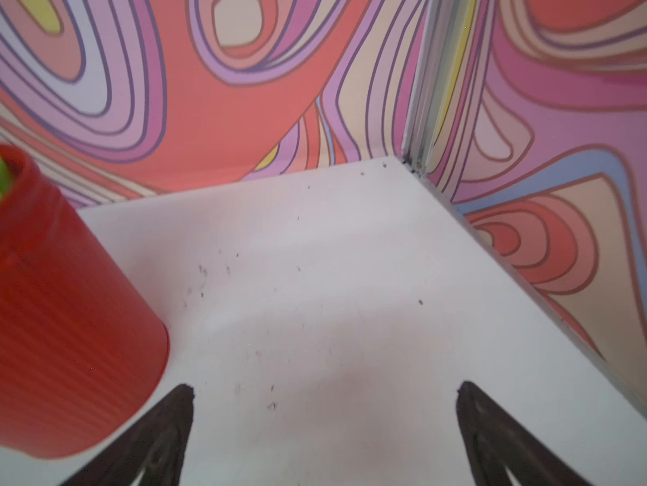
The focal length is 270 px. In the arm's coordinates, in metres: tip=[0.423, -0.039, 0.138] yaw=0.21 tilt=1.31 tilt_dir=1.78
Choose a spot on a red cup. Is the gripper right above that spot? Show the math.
Red cup: pixel (60, 345)
Going straight down, the gripper lands at: (329, 477)
Error right in the image ≈ -0.136 m
Error up in the image ≈ 0.032 m
Image right, in the arm's axes = (cos(yaw), sin(yaw)) = (cos(0.21), sin(0.21)) = (0.978, 0.208)
Image up, in the arm's axes = (-sin(yaw), cos(yaw)) = (-0.208, 0.978)
Move = error right * image right + error up * image up = -0.136 * (0.978, 0.208) + 0.032 * (-0.208, 0.978) = (-0.140, 0.003) m
Goal = tip + move = (0.423, -0.039) + (-0.140, 0.003) = (0.283, -0.036) m
Distance to move = sqrt((-0.140)^2 + 0.003^2) = 0.140 m
Lined up (within 0.02 m)? 0.140 >= 0.02, so no
